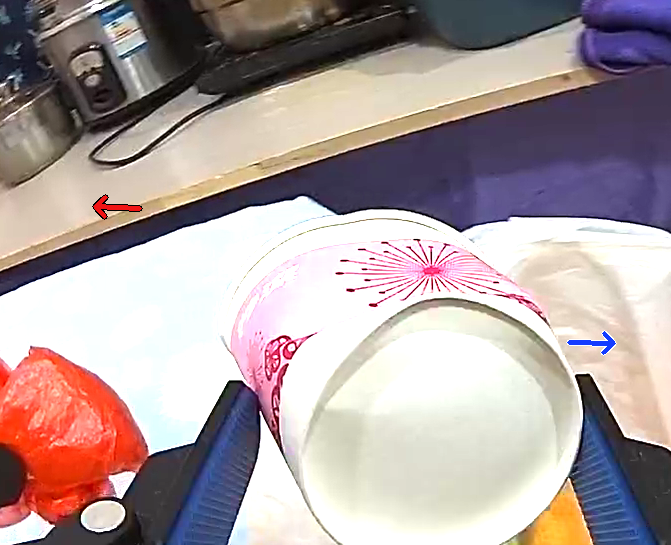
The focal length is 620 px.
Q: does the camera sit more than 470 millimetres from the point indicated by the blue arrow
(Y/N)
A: N.
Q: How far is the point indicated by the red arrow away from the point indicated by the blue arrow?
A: 555 millimetres.
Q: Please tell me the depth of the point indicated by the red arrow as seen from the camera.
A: 661 millimetres.
